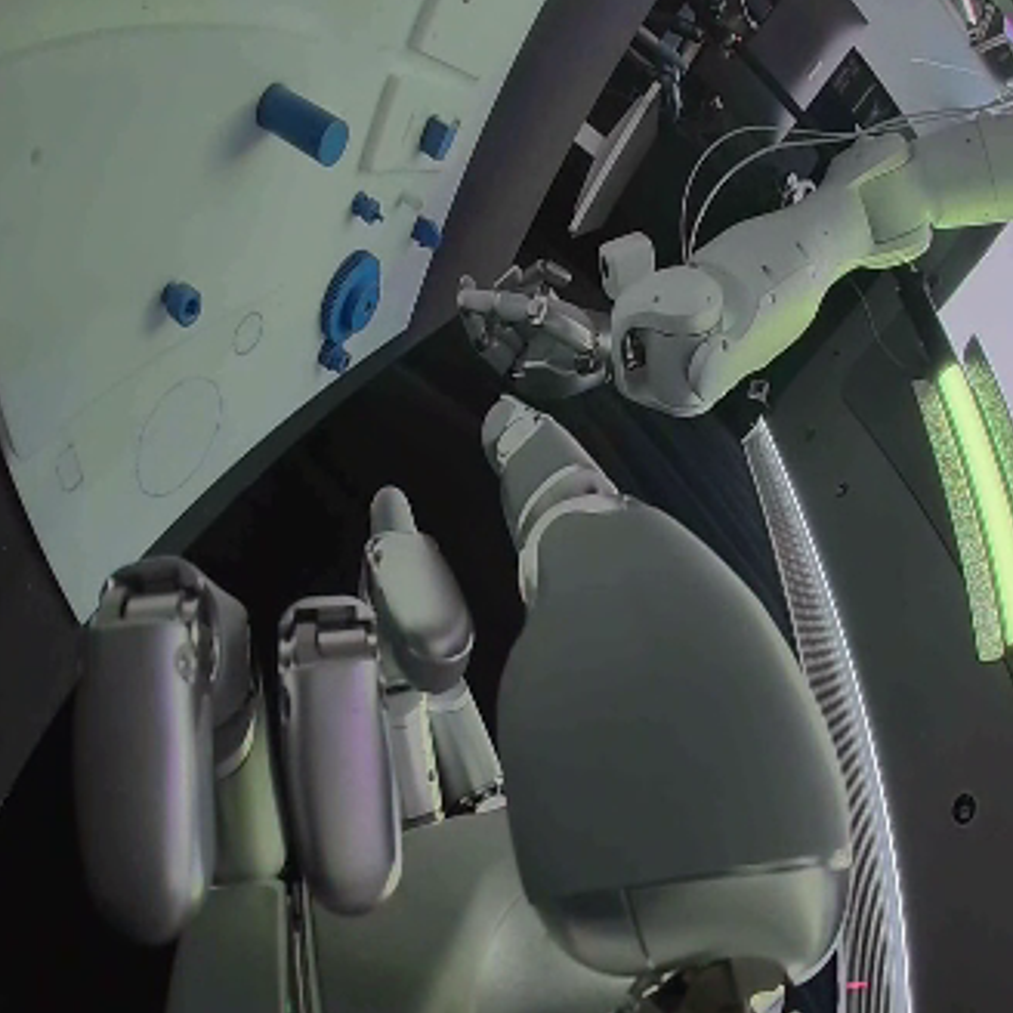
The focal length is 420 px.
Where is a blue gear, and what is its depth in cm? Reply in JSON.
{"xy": [353, 291], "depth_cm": 26.1}
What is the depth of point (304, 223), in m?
0.186
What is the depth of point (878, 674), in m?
1.109
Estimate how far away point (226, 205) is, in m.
0.128
